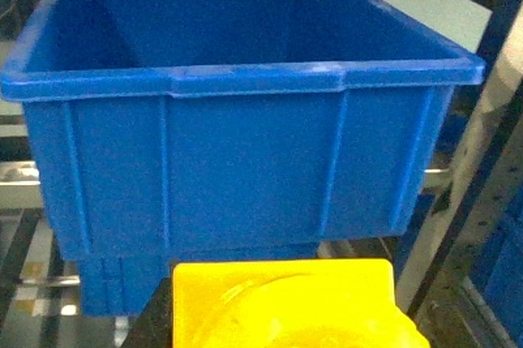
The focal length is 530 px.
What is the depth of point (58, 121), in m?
0.379
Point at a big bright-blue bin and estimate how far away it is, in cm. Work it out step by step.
Pixel: (219, 103)
Endpoints: (25, 112), (451, 93)
Size in pixels = sqrt((451 - 25)**2 + (112 - 93)**2) = 426 px
Physical size ~ 32.5 cm
Depth = focal length * physical size / size in pixels = 530 * 32.5 / 426 = 40.4 cm
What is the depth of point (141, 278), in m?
0.920
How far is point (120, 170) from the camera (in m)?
0.408
